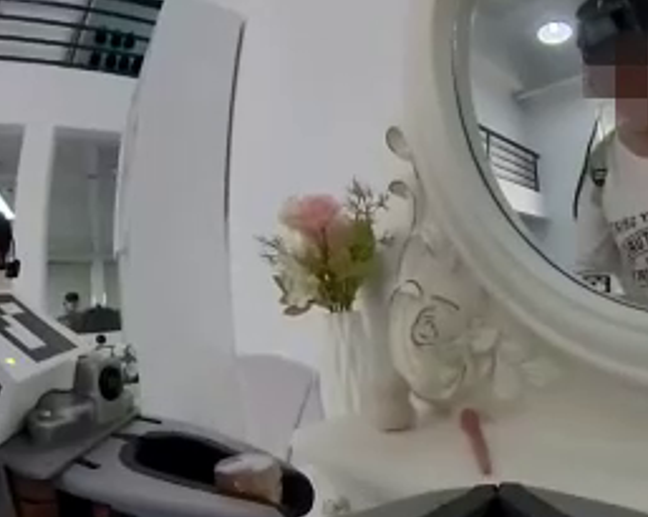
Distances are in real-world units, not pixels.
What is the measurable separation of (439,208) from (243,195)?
2.477ft

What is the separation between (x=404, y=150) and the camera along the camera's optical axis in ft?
1.412

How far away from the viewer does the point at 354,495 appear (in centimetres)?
31.1

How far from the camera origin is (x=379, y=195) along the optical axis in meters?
0.482

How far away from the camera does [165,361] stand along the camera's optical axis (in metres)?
1.033

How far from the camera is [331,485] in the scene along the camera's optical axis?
0.341 metres

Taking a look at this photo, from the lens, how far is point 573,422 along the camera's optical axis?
24.1 centimetres

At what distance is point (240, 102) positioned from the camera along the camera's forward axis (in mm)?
1144

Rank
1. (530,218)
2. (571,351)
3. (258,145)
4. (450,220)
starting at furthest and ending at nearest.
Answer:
1. (258,145)
2. (450,220)
3. (530,218)
4. (571,351)

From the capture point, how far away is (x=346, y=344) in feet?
1.594

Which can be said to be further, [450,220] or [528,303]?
[450,220]

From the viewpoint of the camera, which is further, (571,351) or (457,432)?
(457,432)

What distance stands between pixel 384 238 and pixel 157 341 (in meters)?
0.796

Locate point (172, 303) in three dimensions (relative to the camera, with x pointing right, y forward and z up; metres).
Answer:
(-0.398, 1.067, -0.111)

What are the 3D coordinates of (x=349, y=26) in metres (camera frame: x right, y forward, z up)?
(0.016, 0.605, 0.376)

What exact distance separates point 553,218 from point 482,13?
0.262 meters

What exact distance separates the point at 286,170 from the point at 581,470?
27.99 inches

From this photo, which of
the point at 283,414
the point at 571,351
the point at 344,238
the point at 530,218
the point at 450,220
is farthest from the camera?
the point at 283,414

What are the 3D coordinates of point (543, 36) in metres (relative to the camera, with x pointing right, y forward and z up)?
(0.193, 0.311, 0.230)

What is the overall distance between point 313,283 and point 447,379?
0.197 m

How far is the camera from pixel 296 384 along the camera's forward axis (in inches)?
27.57

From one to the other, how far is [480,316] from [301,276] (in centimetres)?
22.3

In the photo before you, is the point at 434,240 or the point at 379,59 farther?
the point at 379,59
